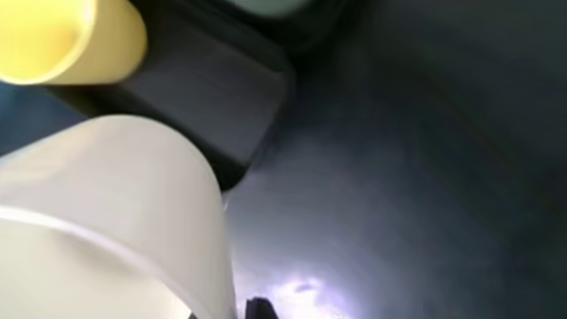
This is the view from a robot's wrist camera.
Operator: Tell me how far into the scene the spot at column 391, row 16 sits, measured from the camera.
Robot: 27.9 centimetres.
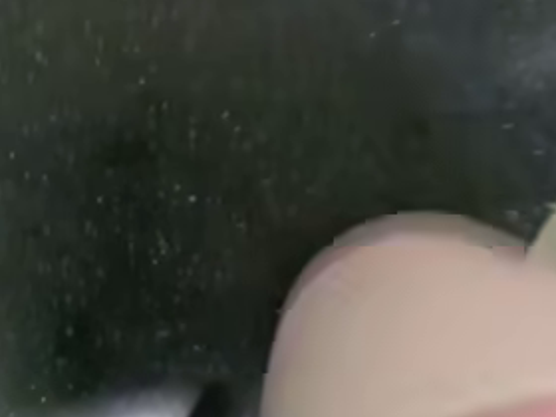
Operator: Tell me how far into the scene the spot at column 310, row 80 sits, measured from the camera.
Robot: 14.3 centimetres.
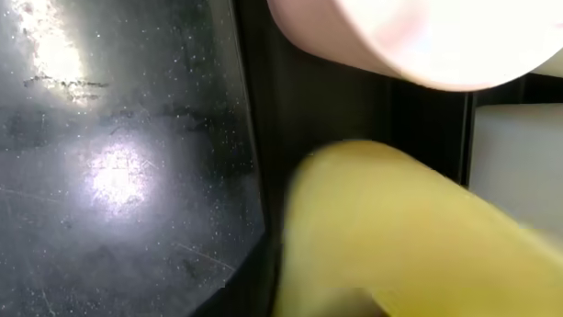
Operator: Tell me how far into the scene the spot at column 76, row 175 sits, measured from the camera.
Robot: 12.5 centimetres.
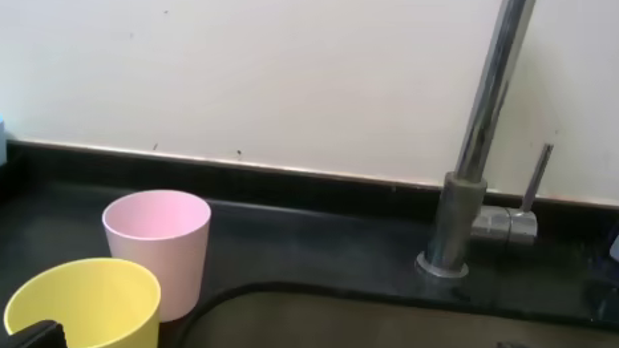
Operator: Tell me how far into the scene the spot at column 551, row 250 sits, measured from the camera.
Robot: 49.4 centimetres.
